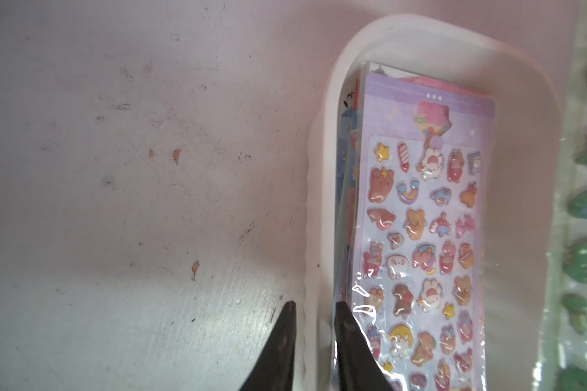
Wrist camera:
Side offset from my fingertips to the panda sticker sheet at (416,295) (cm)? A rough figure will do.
6 to the right
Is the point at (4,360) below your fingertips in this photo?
yes
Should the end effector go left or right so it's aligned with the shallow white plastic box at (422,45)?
right
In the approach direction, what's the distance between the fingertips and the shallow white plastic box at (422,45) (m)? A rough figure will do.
0.07
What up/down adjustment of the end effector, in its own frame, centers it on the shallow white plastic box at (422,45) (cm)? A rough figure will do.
10 up
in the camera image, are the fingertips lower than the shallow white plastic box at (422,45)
yes
